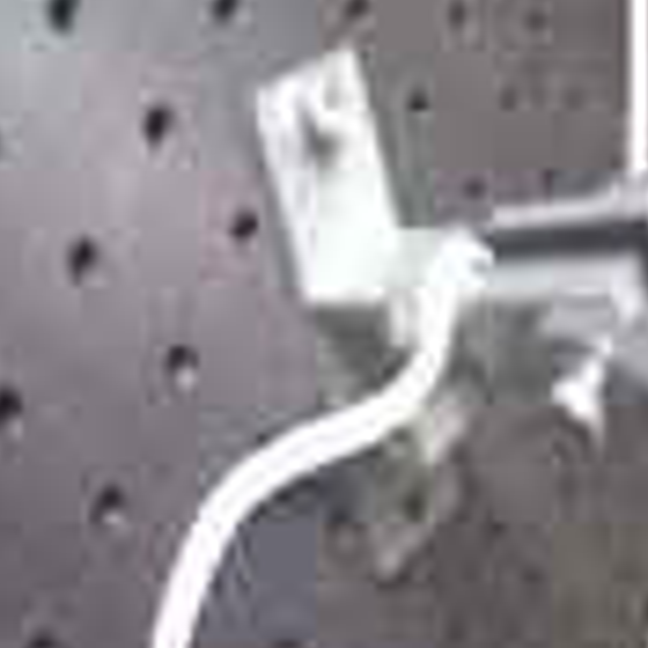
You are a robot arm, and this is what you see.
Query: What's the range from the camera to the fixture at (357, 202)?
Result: 6.7 inches
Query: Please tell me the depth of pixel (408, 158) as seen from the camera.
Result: 7.2 inches
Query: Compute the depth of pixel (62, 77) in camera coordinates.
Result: 5.1 inches
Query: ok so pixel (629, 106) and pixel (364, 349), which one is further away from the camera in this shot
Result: pixel (629, 106)
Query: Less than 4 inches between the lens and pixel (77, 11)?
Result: nope
